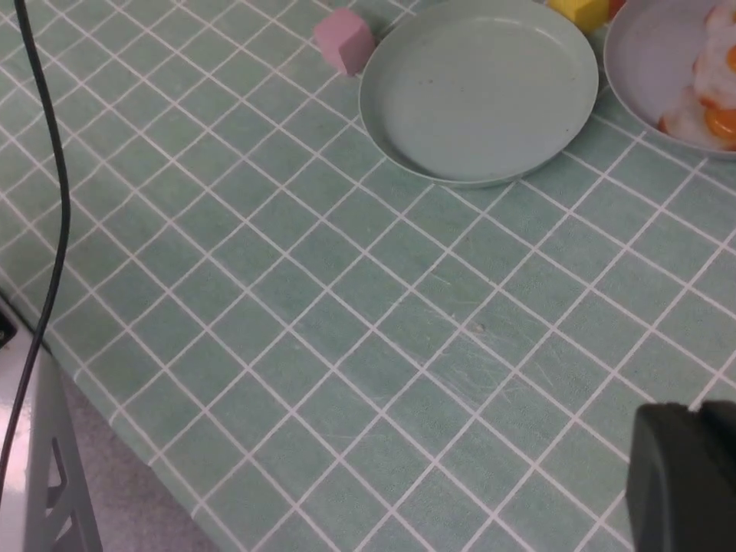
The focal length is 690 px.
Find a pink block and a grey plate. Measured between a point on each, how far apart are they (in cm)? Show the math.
Pink block: at (343, 37), depth ≈ 57.5 cm
Grey plate: at (479, 87), depth ≈ 57.0 cm
Offset in the image plane ≈ 11.9 cm
Depth offset = 57.5 - 57.0 = 0.5 cm
Straight-line distance = sqrt(offset in the image plane^2 + depth offset^2) = sqrt(11.9^2 + 0.5^2) = 11.9 cm
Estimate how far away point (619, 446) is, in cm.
43.0
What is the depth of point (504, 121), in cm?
55.1
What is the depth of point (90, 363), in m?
0.518
